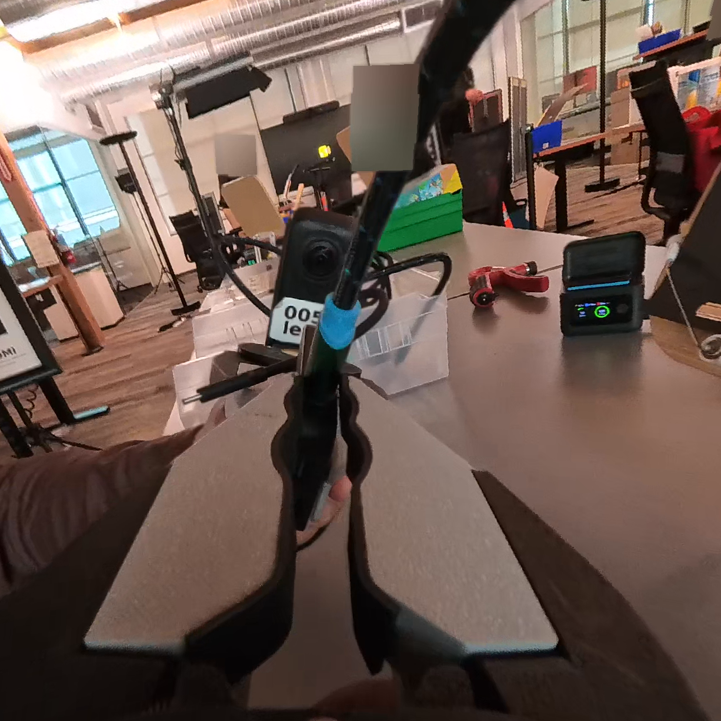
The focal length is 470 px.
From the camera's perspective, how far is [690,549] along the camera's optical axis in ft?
0.843

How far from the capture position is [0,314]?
2.439 ft

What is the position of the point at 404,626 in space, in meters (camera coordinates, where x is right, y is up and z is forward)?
(0.006, -0.039, 0.064)

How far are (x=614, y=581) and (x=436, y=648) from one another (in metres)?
0.235

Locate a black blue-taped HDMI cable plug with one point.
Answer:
[332,348]

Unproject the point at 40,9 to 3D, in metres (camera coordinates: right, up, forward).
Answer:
(-2.488, 2.624, 3.851)

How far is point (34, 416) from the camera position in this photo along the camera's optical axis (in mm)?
3180

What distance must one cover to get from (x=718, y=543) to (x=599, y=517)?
0.056m

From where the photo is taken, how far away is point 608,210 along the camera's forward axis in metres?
4.916

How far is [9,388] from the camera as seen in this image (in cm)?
72.3

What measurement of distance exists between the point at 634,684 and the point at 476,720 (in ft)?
0.078

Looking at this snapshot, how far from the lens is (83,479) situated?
340 mm

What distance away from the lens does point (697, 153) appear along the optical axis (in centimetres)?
232.3

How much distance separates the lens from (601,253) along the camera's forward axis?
0.558 m
